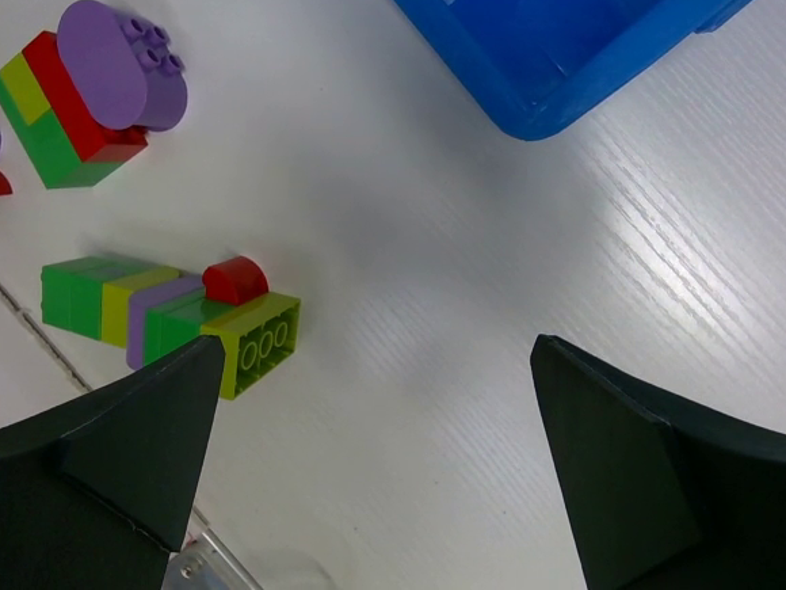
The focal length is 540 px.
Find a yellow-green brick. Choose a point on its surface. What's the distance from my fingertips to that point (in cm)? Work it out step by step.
Where the fingertips would meet: pixel (375, 348), depth ≈ 14.9 cm
Yellow-green brick: pixel (18, 77), depth ≈ 26.8 cm
Ahead = object depth - fingertip depth = 26.8 - 14.9 = 11.9 cm
Right of the fingertips ≈ -18.4 cm
Down from the fingertips ≈ -12.0 cm
Total distance = √(ahead² + right² + down²) = √(11.9² + (-18.4)² + (-12.0)²) = 25.0 cm
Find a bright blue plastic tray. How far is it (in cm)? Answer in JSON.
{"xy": [542, 23], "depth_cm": 22.3}
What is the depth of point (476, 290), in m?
0.26
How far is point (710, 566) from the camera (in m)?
0.07
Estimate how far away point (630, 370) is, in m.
0.24
